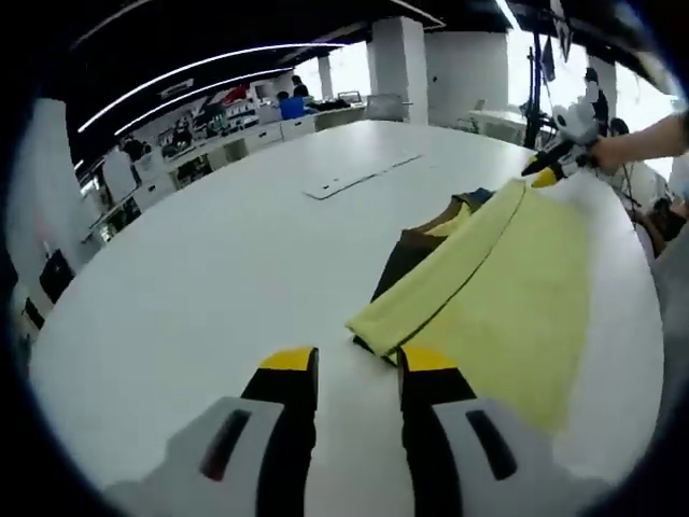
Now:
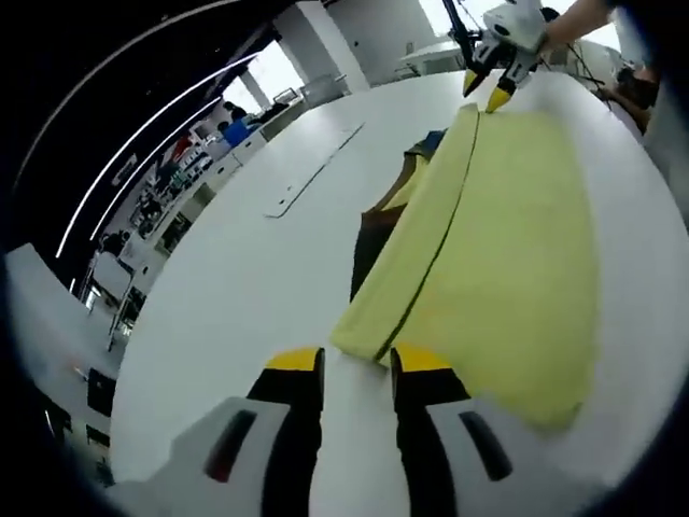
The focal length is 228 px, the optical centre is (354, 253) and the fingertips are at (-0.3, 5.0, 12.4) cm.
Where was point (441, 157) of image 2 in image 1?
[485, 213]
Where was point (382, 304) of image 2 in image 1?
[404, 311]
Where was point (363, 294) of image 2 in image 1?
[386, 299]
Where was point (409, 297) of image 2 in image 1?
[428, 314]
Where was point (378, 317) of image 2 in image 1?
[396, 321]
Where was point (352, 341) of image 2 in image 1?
[368, 333]
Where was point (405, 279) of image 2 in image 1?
[427, 299]
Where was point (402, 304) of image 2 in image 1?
[420, 318]
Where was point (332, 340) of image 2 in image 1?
[348, 325]
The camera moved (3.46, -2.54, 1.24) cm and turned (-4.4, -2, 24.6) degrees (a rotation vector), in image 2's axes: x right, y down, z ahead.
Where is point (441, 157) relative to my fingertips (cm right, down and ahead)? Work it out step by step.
In image 1: (485, 213)
Lens distortion: too large to triangulate
Estimated depth ≈ 21.8 cm
Right of the camera ≈ 9.4 cm
Down from the camera ≈ -10.3 cm
Offset = (right, down, depth) - fingertips = (9.4, -10.3, 21.8) - (-0.3, 5.0, 12.4) = (9.7, -15.3, 9.4) cm
Between the fingers? no
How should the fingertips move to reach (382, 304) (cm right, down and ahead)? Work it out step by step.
In image 1: (404, 311)
Lens distortion: small
Corrected for the turn = (404, 311) rotated by (4.4, 2, -24.6) degrees = (427, 266)
Shift in x = 427 - 382 = 45 px
Pixels from centre = 427 - 354 = 73 px
Depth = (focal length × move right - pixels from centre × move ahead) / shift = (228 × 3.46 - 73 × 1.24) / 45 = (788.88 - 90.52) / 45 = 698.36 / 45 = 15.5 cm
Right of the camera = (x - centre x) × depth / focal length = (382 - 354) × 15.5 / 228 = 1.9 cm
Down from the camera = (y - centre y) × depth / focal length = (304 - 253) × 15.5 / 228 = 3.5 cm
Offset = (right, down, depth) - fingertips = (1.9, 3.5, 15.5) - (-0.3, 5.0, 12.4) = (2.2, -1.5, 3.1) cm
Between the fingers? no
